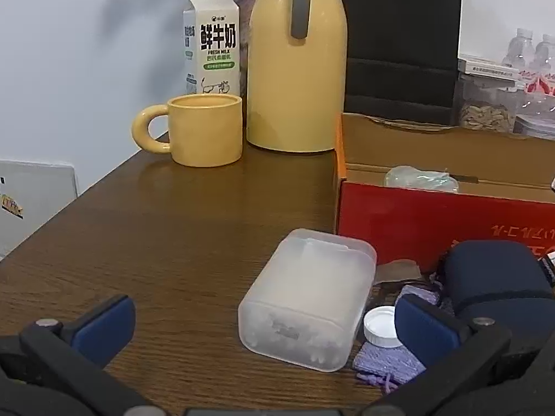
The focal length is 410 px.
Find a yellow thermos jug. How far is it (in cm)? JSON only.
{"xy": [296, 72], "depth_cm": 50.7}
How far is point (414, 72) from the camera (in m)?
0.608
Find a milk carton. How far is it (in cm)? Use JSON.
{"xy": [211, 30], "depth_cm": 58.4}
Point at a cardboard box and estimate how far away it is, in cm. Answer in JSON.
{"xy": [536, 212], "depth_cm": 25.3}
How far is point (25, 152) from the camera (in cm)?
94.8
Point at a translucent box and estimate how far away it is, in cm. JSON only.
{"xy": [299, 314], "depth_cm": 20.2}
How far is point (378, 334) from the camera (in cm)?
21.4
